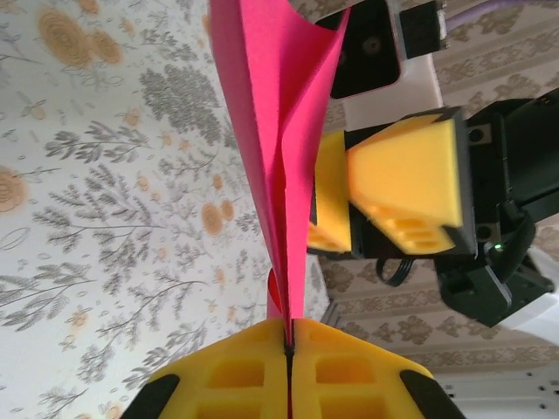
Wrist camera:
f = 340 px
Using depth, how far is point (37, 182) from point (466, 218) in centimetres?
25.6 centimeters

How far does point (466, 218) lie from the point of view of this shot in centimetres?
11.7 centimeters

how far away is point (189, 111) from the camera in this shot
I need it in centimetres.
41.3 centimeters

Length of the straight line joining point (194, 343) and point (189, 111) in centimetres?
26.5 centimeters

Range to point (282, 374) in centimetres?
6.2 centimeters

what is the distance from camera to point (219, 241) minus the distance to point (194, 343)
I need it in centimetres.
7.9 centimeters

